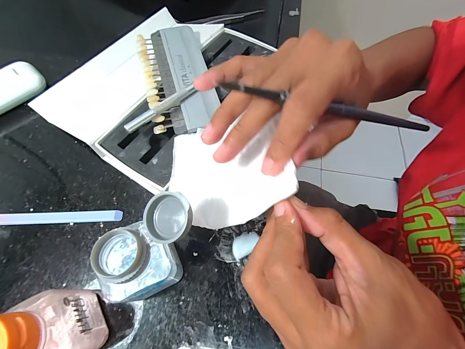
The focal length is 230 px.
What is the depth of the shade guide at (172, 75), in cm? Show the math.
Opposite edges: (167, 27), (189, 132)
Real size parallel to the image plane ~ 11.2 cm
Apparent size = sqrt((189 - 167)**2 + (132 - 27)**2) = 107 px
Depth = focal length * real size / apparent size = 230 * 11.2 / 107 = 24.1 cm
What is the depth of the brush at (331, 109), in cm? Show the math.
Opposite edges: (221, 83), (428, 129)
Real size parallel to the image plane ~ 14.3 cm
Apparent size = sqrt((428 - 221)**2 + (129 - 83)**2) = 212 px
Depth = focal length * real size / apparent size = 230 * 14.3 / 212 = 15.5 cm
